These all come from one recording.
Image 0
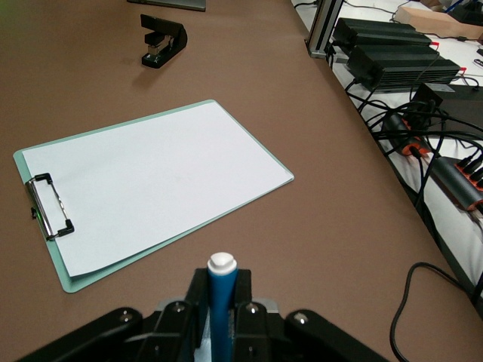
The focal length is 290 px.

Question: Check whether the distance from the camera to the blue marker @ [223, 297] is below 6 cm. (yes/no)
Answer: No

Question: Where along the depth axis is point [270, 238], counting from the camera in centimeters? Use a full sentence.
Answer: The depth of point [270, 238] is 35.0 cm.

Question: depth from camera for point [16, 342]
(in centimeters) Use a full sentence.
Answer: The distance between the camera and point [16, 342] comes out to 24.2 cm.

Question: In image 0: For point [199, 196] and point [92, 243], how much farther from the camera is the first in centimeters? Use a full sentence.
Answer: Relative to the camera, point [199, 196] is deeper than point [92, 243] by 6.7 cm.

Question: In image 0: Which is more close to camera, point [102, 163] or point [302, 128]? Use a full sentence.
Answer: Comparing how far point [102, 163] and point [302, 128] are from the camera, the nearer is point [102, 163].

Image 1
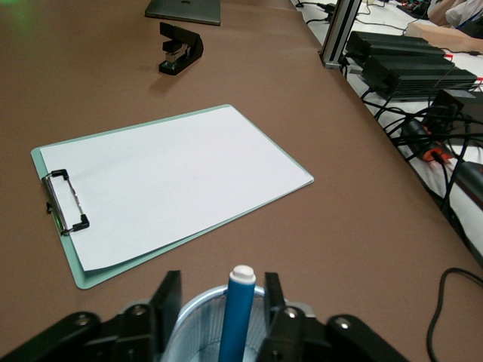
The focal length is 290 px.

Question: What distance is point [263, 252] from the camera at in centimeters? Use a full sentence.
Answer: Along the camera's viewing axis, point [263, 252] is 31.5 cm out.

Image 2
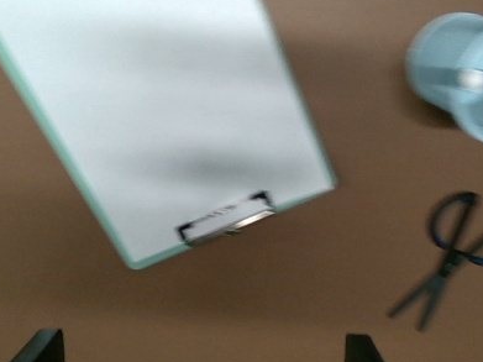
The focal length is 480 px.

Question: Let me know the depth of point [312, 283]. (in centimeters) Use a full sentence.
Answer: The distance between the camera and point [312, 283] comes out to 50.1 cm.

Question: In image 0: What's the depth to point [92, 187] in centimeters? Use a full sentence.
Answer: The camera sees point [92, 187] at a depth of 35.7 cm.

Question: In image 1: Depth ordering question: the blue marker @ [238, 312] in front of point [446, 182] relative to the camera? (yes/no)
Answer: Yes

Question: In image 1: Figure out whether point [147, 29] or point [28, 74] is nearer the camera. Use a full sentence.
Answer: Between point [28, 74] and point [147, 29], the one that comes first in depth is point [28, 74].

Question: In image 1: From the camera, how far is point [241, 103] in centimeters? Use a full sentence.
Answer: The distance between the camera and point [241, 103] comes out to 54.0 cm.

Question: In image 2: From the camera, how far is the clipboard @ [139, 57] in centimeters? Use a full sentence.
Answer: Looking through the camera, the clipboard @ [139, 57] is about 41.1 cm away.

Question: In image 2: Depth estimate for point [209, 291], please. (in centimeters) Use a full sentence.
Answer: The depth of point [209, 291] is 50.2 cm.

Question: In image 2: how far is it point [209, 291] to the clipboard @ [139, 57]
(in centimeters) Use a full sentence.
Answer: A string stretched from point [209, 291] to the clipboard @ [139, 57] would measure 24.6 cm.

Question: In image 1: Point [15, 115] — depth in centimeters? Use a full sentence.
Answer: The z-distance from the camera to point [15, 115] is 41.8 cm.

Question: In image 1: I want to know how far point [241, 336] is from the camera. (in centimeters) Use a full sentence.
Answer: The distance between the lens and point [241, 336] is 15.8 cm.

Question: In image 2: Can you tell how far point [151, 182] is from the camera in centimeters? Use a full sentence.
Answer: The distance between the lens and point [151, 182] is 45.4 cm.

